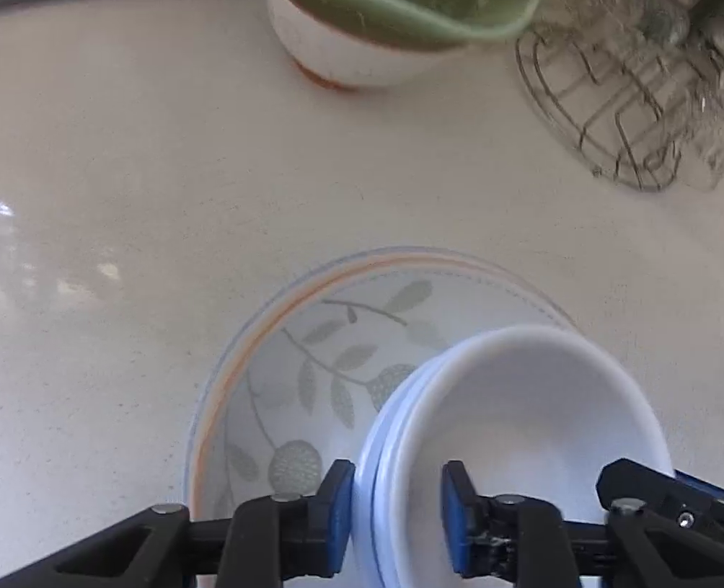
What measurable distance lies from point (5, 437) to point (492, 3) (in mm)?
277

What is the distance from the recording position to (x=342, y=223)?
10.28 inches

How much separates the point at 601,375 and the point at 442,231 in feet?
0.445

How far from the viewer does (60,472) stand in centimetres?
17.7

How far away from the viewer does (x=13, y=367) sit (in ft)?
0.606

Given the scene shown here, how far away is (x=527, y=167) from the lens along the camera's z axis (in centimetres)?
32.3

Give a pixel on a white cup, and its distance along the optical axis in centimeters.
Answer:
(345, 50), 23.2 centimeters

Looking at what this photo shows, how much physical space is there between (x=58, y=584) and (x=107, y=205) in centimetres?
19.5

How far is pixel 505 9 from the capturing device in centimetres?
21.9

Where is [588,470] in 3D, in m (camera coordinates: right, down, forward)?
(0.083, 0.064, 0.179)

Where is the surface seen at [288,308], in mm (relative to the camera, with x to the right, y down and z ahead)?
(-25, 5, 185)

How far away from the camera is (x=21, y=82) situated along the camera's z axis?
0.228 m

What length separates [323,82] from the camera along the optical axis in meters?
0.291

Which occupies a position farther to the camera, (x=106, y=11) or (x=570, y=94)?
(x=570, y=94)

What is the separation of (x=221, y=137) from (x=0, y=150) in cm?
11.3

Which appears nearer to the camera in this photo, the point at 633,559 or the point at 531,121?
the point at 633,559

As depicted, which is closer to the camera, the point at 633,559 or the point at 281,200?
the point at 633,559

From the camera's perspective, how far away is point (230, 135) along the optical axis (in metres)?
0.258

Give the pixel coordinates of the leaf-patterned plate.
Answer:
(323, 357)
